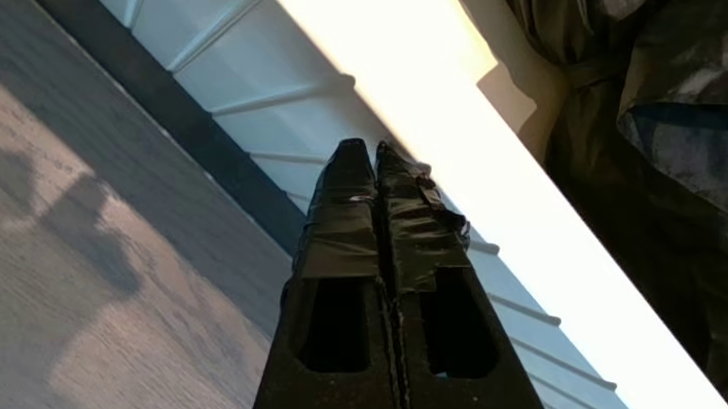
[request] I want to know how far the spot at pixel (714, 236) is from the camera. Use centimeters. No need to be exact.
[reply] It's roughly 21 cm from the lens.
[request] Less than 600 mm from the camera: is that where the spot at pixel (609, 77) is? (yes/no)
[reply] yes
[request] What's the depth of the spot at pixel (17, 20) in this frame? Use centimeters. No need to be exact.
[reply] 45 cm, roughly.
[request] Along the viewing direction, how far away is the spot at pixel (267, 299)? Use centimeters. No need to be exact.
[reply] About 54 cm.
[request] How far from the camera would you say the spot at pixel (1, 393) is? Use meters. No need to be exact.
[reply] I'd say 0.47 m.
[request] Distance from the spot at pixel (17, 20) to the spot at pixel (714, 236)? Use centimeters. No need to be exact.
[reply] They're about 45 cm apart.
